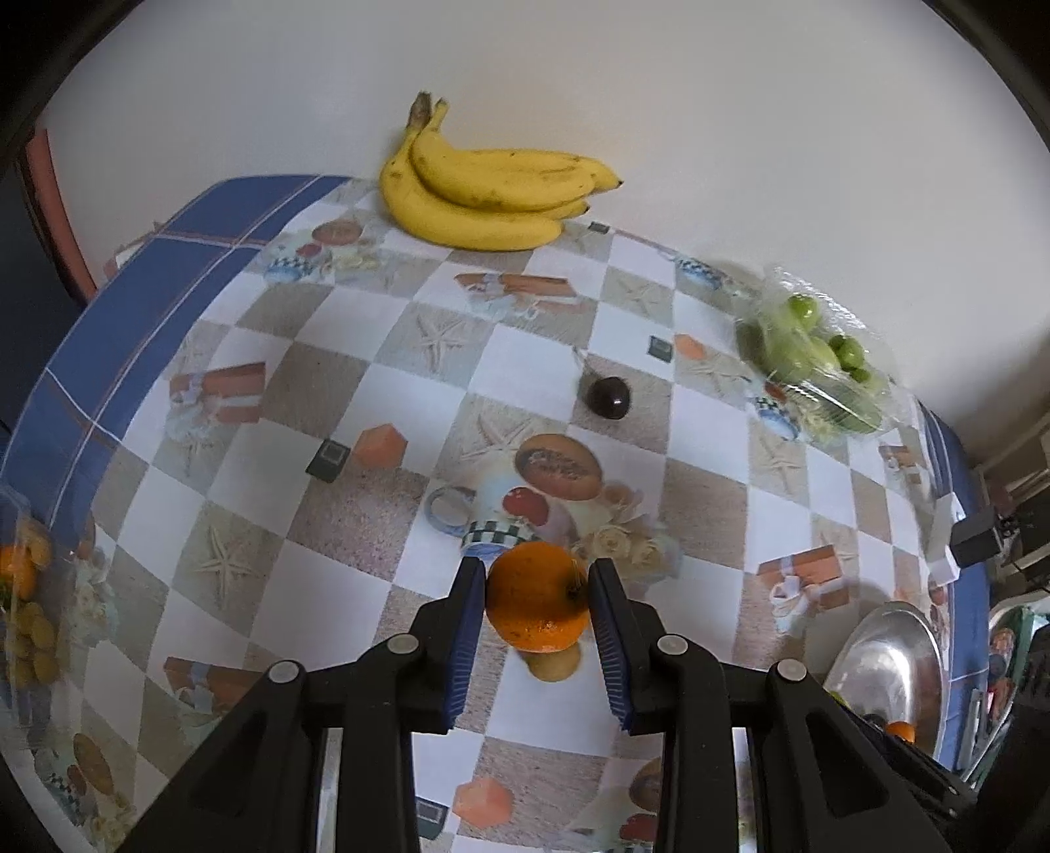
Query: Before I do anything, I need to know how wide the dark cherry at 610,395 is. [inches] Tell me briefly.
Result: Close to 1.1 inches.
